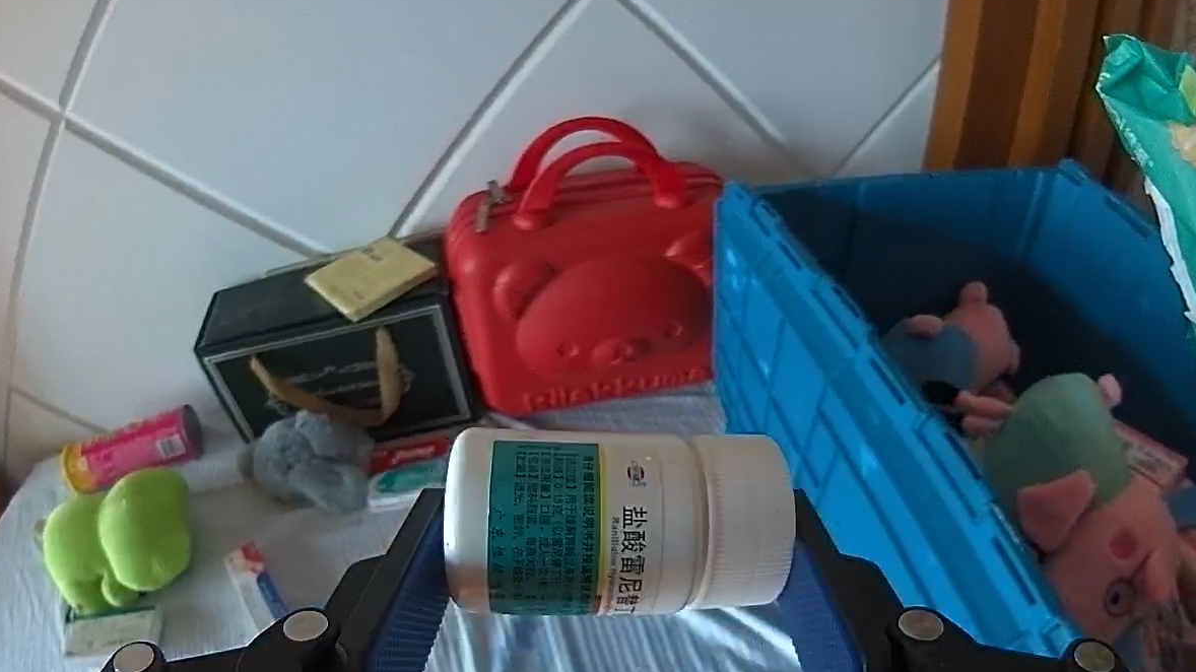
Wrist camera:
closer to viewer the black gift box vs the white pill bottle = The white pill bottle
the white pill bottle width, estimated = 3 centimetres
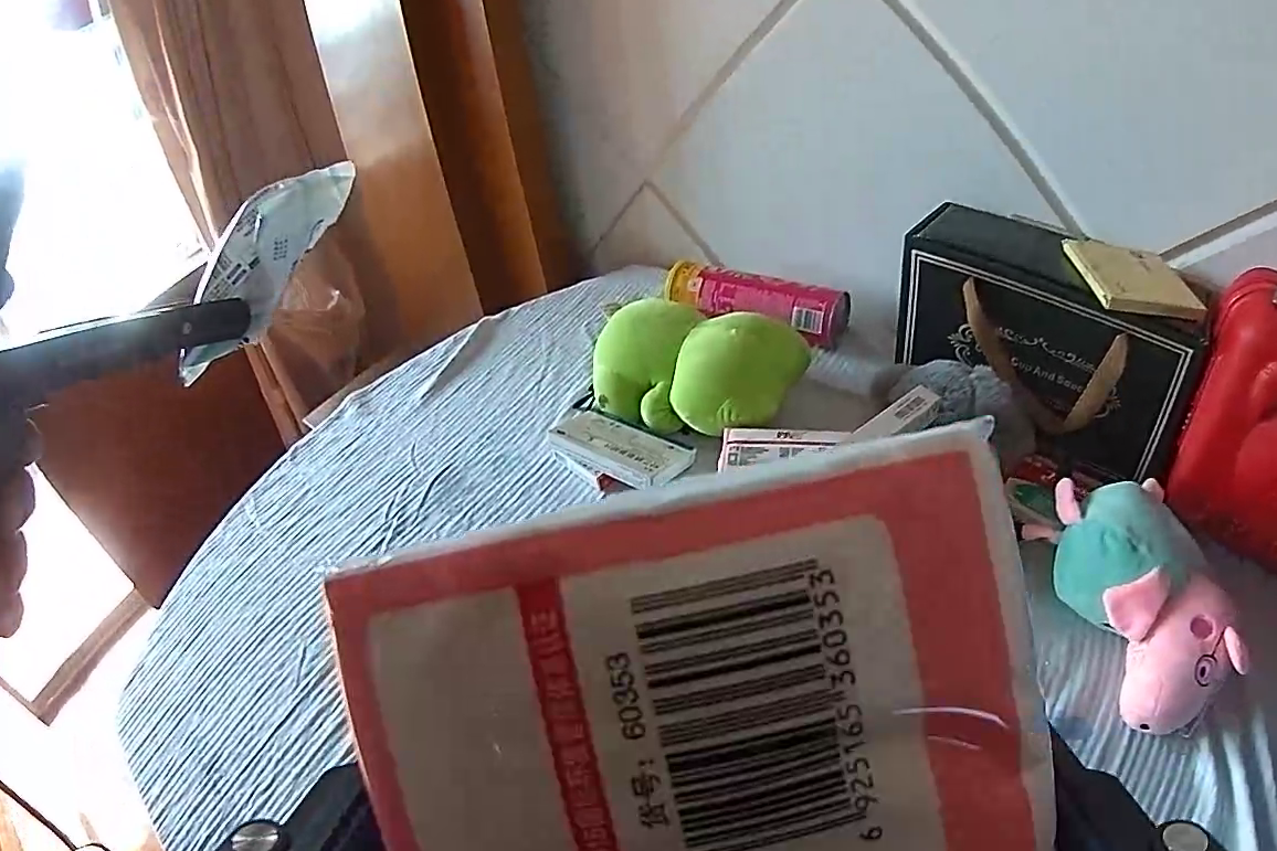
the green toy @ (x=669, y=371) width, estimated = 10 centimetres
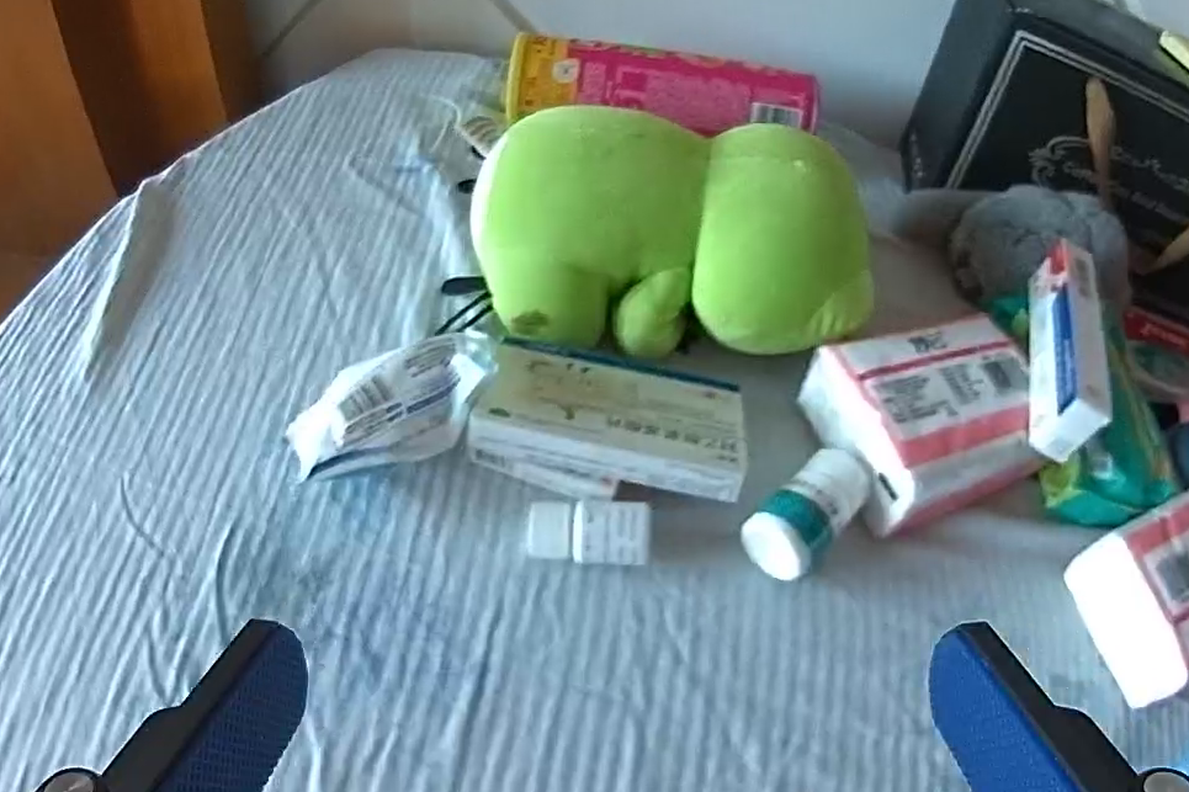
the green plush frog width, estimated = 11 centimetres
